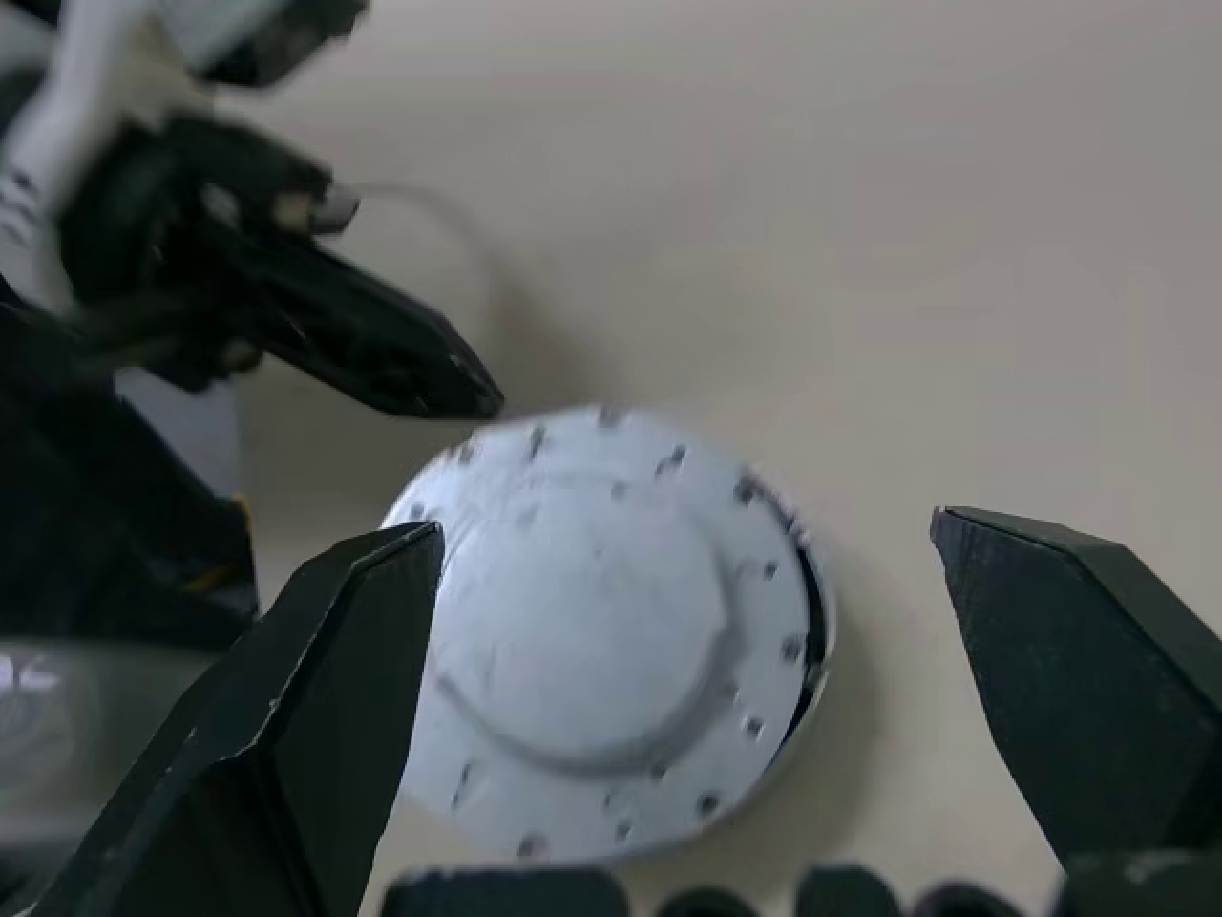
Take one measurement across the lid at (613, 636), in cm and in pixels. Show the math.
Real span ≈ 8.9 cm
Opposite edges: (597, 405), (629, 854)
Apparent span = √((629 − 597)² + (854 − 405)²) = 450 px
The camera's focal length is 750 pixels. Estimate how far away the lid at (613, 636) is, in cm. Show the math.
Depth = focal length × real span ÷ apparent span = 750 × 8.9 ÷ 450 = 14.8 cm
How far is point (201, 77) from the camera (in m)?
0.179
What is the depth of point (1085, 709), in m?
0.070
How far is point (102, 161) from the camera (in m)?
0.171
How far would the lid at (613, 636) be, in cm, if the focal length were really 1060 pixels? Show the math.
Depth = focal length × real span ÷ apparent span = 1060 × 8.9 ÷ 450 = 21.0 cm
